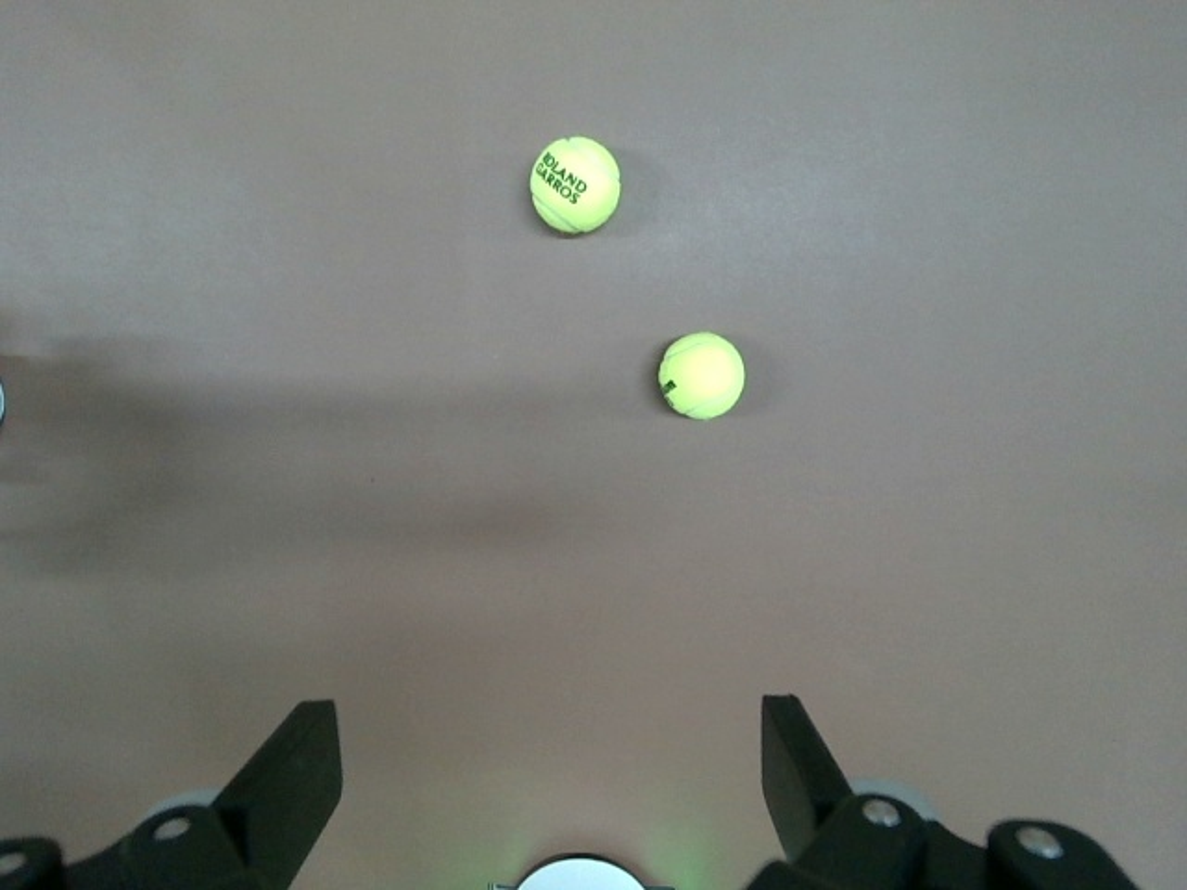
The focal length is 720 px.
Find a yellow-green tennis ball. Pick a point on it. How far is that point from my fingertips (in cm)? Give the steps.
Where the fingertips would meet: pixel (550, 709), depth: about 16.4 cm
Yellow-green tennis ball: pixel (575, 184), depth: about 51.6 cm
Forward = object depth - fingertip depth = 51.6 - 16.4 = 35.2 cm
Right of the fingertips: about -0.5 cm
Down from the fingertips: about -25.0 cm
Total distance = sqrt(forward^2 + right^2 + down^2) = sqrt(35.2^2 + (-0.5)^2 + (-25.0)^2) = 43.2 cm
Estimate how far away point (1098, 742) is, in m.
0.67
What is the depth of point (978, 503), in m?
0.62
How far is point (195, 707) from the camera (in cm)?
68.0
